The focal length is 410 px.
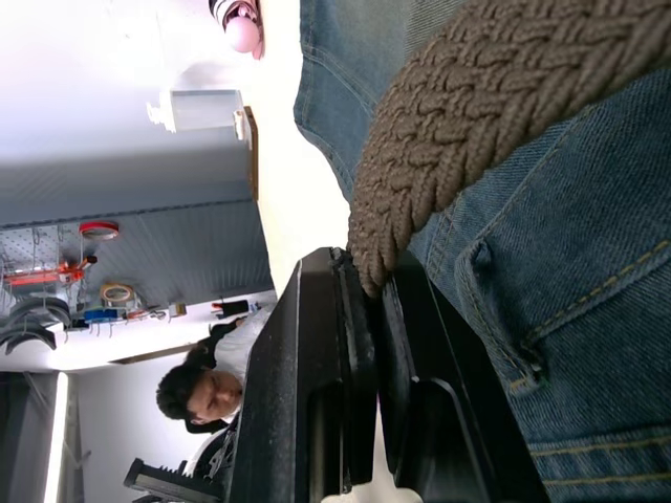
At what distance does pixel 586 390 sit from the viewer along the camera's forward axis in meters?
0.124

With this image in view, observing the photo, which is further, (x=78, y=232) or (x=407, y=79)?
(x=78, y=232)

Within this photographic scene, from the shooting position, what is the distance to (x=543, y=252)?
0.434 feet

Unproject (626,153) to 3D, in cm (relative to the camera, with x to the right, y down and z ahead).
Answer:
(7.3, -2.2, 10.2)

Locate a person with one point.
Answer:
[198, 393]

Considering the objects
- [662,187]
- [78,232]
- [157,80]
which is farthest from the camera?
[78,232]

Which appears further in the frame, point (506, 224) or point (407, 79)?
point (506, 224)

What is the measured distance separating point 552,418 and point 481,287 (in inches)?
2.00

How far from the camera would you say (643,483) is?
11.3 centimetres

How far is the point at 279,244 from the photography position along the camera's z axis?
2.401ft

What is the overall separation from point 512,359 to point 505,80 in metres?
0.118

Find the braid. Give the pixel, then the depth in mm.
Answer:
[472,94], 63 mm

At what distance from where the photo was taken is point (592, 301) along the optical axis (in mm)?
117

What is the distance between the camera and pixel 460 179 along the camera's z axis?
63mm

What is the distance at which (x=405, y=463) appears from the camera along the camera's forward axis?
2.53 inches

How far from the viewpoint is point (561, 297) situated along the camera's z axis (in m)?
0.126

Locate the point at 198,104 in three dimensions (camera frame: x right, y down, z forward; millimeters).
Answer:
(-255, -266, 801)

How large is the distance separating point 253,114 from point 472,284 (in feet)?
2.304
